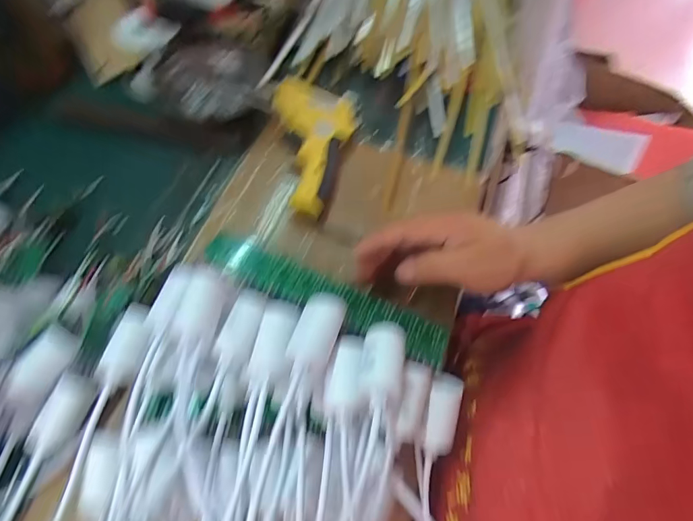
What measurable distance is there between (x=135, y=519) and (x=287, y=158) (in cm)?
32.9

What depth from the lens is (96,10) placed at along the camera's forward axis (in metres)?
0.491

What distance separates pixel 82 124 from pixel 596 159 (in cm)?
110.7

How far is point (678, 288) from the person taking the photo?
0.232 metres

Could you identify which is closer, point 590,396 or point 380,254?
point 590,396

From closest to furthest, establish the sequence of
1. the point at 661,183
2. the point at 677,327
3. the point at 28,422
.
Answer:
the point at 677,327 → the point at 28,422 → the point at 661,183

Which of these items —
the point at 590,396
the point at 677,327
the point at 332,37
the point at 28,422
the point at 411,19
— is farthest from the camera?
the point at 411,19

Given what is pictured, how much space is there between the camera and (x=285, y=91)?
0.420m

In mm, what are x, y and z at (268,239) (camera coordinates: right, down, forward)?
(-77, -21, 400)

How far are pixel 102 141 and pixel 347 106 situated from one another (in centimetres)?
30.5

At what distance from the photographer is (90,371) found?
29.9 cm

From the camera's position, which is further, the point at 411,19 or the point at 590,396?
the point at 411,19

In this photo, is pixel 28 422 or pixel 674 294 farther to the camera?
pixel 28 422

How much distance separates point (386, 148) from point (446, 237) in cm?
20.2

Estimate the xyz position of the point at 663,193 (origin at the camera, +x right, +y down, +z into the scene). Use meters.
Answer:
(0.259, -0.055, 0.330)

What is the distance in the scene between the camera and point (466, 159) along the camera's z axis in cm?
47.3

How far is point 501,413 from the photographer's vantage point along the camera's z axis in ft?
0.945

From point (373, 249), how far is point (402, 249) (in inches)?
0.95

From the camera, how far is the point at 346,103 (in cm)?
47.2

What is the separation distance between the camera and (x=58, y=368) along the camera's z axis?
29.0cm

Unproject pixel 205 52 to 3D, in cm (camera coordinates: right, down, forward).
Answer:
(-17.5, -25.8, 50.1)

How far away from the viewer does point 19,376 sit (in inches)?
10.99

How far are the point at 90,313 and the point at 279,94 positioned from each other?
0.273 meters
